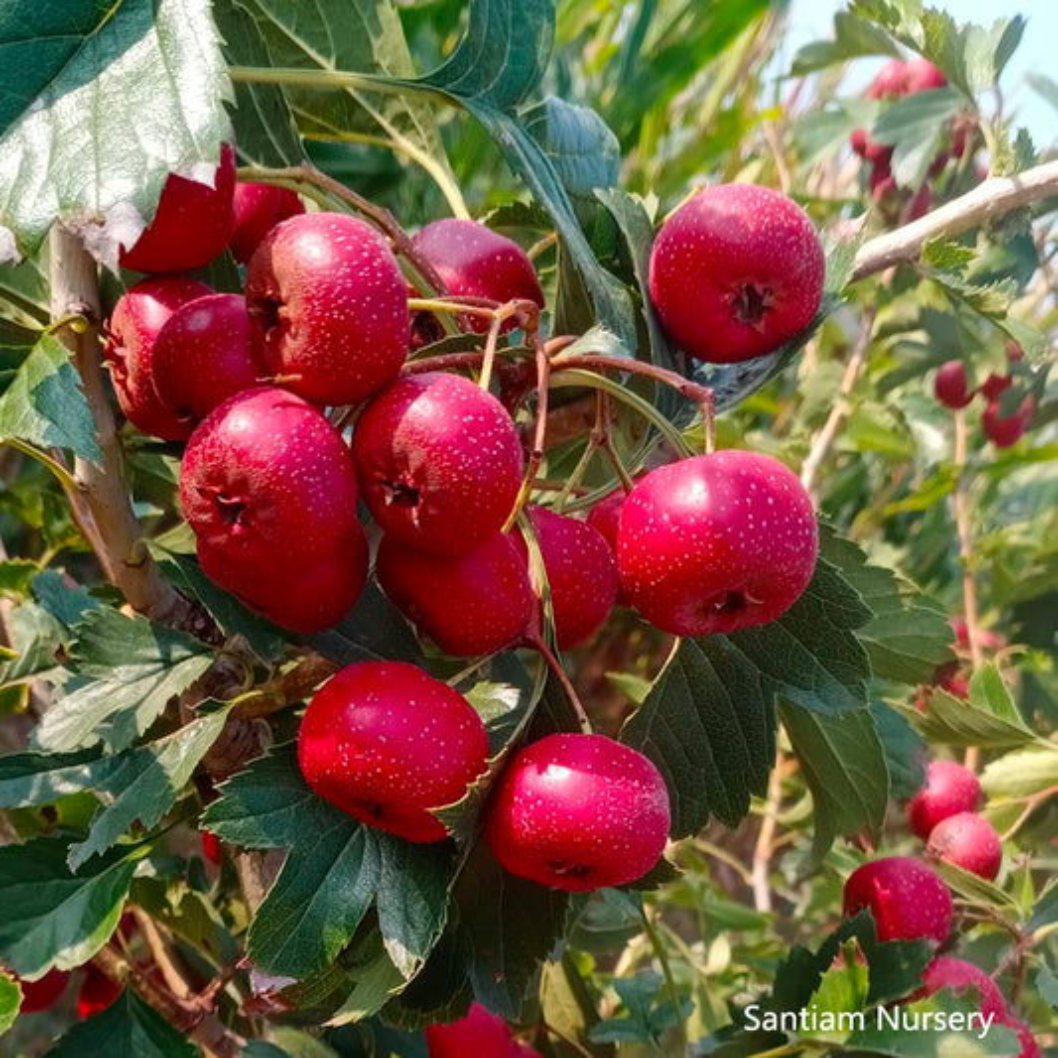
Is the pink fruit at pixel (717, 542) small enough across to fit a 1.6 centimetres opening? Nope.
